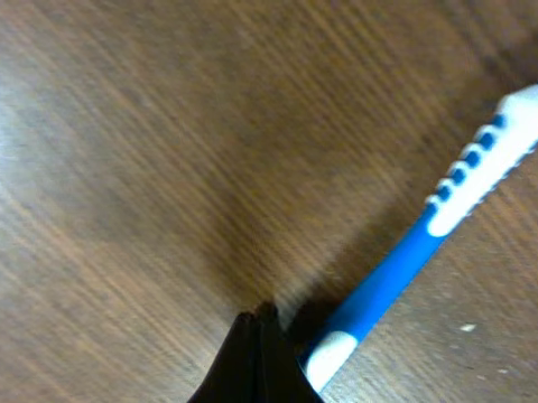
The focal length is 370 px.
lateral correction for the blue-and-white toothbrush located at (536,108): Right.
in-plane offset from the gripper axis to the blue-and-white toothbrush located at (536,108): Right by 59 mm / up by 57 mm.
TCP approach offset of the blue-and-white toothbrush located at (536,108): 6 mm.
